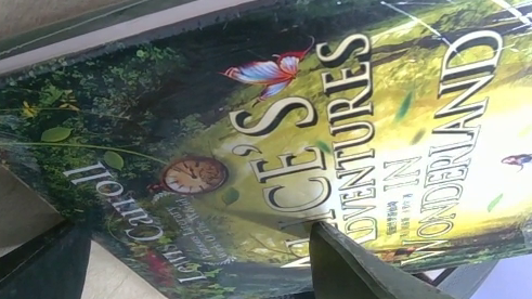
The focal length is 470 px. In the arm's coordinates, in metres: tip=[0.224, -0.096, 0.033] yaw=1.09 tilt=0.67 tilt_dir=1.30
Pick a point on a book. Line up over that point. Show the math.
Book: pixel (414, 92)
Spot straight below the gripper: (200, 228)
Gap right in the picture ≈ 0.033 m
Gap up in the picture ≈ 0.058 m
Picture right, in the arm's axes = (cos(yaw), sin(yaw)) = (cos(1.09), sin(1.09)) = (0.462, 0.887)
Picture up, in the arm's axes = (-sin(yaw), cos(yaw)) = (-0.887, 0.462)
Move = gap right × picture right + gap up × picture up = 0.033 × (0.462, 0.887) + 0.058 × (-0.887, 0.462) = (-0.036, 0.056) m
New position = tip + move = (0.224, -0.096) + (-0.036, 0.056) = (0.188, -0.040) m
Length of the move = √((-0.036)² + 0.056²) = 0.067 m
Lined up already (within 0.02 m)? 0.067 ≥ 0.02, so no
